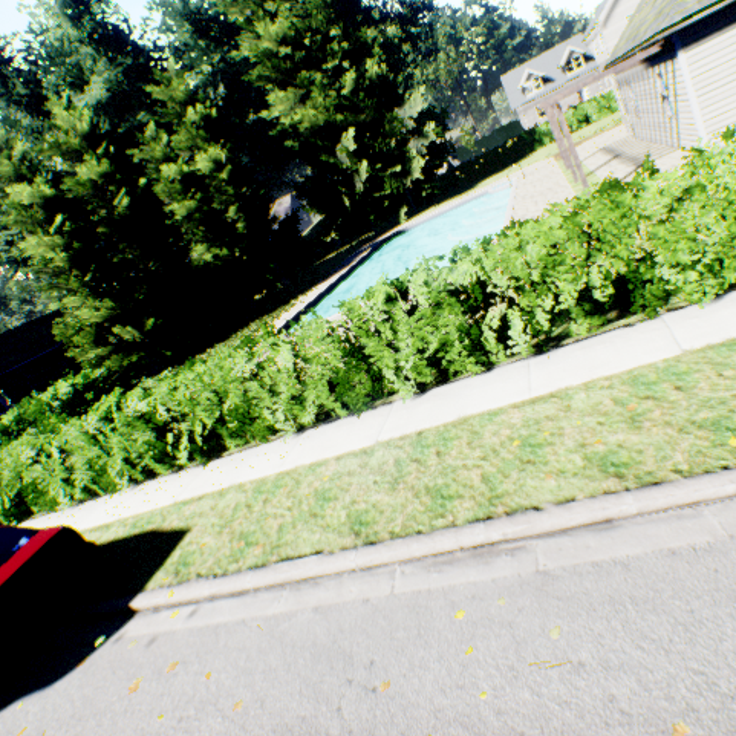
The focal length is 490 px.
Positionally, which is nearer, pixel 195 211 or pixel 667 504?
pixel 667 504

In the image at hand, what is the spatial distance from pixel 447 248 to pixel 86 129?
2070cm

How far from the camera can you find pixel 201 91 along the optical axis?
170ft

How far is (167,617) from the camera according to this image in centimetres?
600

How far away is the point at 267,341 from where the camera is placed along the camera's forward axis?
8133mm

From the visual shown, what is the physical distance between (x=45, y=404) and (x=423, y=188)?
1109 inches

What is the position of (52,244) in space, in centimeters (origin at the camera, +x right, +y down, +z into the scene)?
(-1357, -550, 2234)

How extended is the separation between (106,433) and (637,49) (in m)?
17.2

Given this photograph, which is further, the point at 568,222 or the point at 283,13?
the point at 283,13

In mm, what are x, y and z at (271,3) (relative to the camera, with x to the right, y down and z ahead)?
(-6413, -24718, 32277)

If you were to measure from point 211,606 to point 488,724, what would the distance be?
11.8 feet

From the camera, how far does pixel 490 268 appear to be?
647 cm

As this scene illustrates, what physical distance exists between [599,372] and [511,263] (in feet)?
5.98

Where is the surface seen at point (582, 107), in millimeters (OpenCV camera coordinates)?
(18507, -22452, 39214)

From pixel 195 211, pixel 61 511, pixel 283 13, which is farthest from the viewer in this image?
pixel 283 13

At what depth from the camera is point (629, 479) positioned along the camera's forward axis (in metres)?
3.98

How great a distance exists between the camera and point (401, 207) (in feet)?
127

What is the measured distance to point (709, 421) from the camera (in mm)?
4060

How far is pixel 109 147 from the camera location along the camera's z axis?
84.8 ft

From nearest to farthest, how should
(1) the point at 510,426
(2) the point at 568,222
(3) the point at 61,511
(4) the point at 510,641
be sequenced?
(4) the point at 510,641 → (1) the point at 510,426 → (2) the point at 568,222 → (3) the point at 61,511

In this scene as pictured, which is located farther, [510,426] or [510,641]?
[510,426]

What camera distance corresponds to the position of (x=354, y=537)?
5264 mm

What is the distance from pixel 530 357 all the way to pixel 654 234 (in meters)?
2.25
